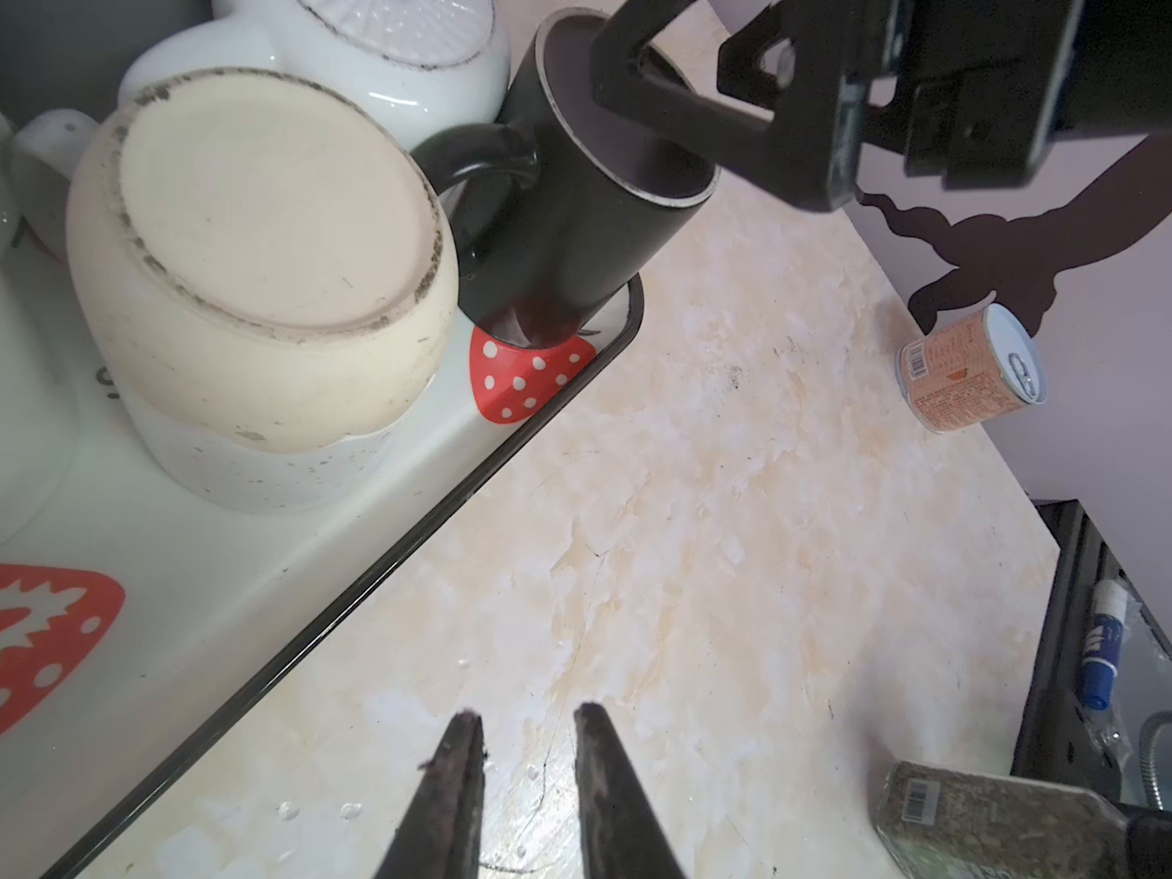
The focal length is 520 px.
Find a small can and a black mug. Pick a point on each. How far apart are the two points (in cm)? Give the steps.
Small can: at (970, 374), depth ≈ 37.7 cm
Black mug: at (581, 192), depth ≈ 17.2 cm
Gap across the image ≈ 30.5 cm
Depth gap = 37.7 − 17.2 = 20.5 cm
Total distance = √(gap across the image² + depth gap²) = √(30.5² + 20.5²) = 36.7 cm
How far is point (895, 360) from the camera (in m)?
0.426
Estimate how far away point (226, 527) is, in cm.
17.3
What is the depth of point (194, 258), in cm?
10.3
